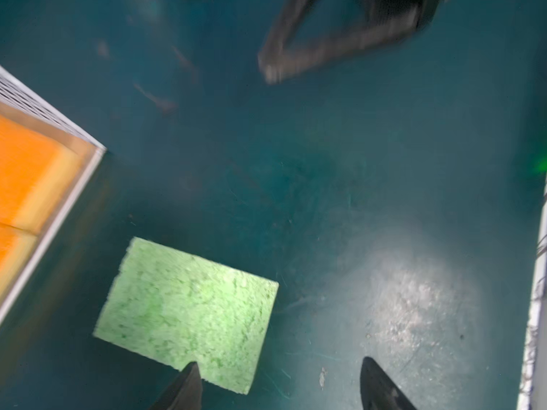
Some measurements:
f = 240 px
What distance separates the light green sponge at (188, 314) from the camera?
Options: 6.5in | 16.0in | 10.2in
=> 6.5in
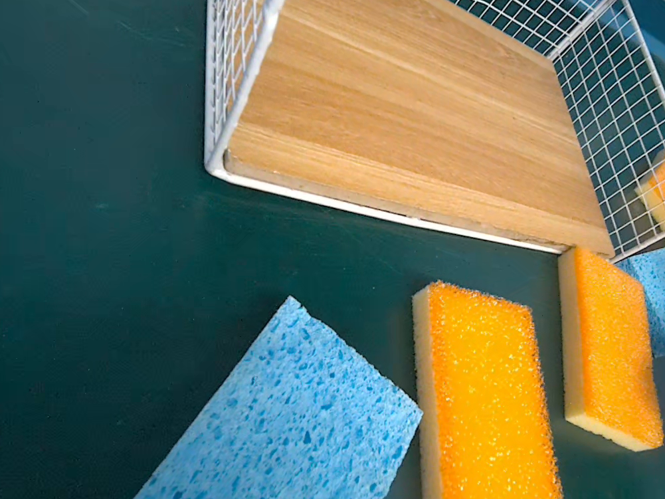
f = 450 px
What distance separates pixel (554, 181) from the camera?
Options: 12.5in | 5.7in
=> 12.5in
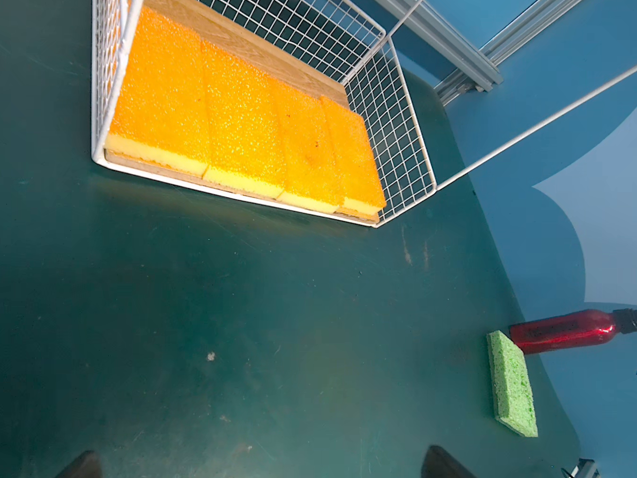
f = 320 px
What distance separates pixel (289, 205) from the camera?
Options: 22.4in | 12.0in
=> 12.0in
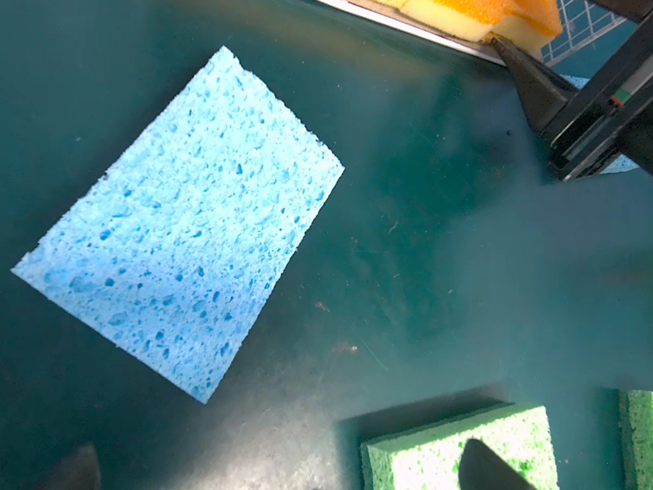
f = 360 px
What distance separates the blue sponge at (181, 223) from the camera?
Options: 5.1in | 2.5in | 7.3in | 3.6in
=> 5.1in
